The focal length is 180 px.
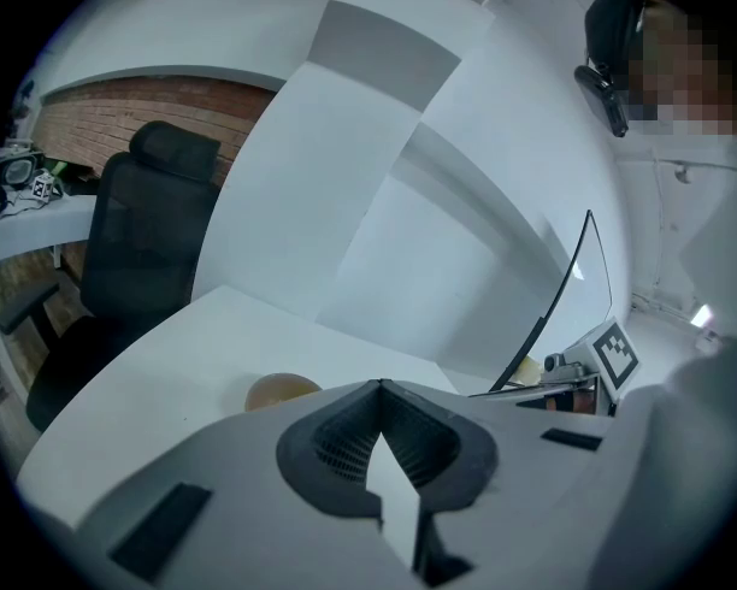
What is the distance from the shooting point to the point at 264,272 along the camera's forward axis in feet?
1.575

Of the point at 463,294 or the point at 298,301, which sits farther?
the point at 463,294

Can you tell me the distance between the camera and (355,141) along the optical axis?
40.5 centimetres

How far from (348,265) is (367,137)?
0.432 metres

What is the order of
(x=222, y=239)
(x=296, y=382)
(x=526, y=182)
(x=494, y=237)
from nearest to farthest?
(x=296, y=382)
(x=222, y=239)
(x=526, y=182)
(x=494, y=237)

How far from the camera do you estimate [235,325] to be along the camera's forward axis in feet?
1.143

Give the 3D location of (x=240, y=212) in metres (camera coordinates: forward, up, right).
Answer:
(0.422, 0.227, -0.357)

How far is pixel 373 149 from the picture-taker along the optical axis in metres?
0.418

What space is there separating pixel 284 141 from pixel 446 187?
23.78 inches

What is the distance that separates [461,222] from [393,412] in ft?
2.671

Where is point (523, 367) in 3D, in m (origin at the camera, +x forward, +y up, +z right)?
(0.578, -0.306, 0.635)

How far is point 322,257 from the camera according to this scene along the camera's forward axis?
49.1 cm

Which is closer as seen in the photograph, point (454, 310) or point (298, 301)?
point (298, 301)

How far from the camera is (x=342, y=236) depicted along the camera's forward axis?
0.482 m

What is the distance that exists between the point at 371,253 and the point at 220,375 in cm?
59.2

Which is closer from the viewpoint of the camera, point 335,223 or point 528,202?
point 335,223

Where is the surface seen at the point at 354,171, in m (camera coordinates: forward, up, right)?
(0.432, 0.332, -0.040)

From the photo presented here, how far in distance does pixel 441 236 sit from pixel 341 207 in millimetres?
451

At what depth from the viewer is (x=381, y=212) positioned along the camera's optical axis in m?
0.644

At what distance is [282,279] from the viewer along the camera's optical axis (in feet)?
1.618

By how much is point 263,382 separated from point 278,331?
0.212 metres

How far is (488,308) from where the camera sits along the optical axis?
2.839 feet

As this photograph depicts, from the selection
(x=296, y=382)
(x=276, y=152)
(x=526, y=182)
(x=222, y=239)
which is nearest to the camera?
(x=296, y=382)
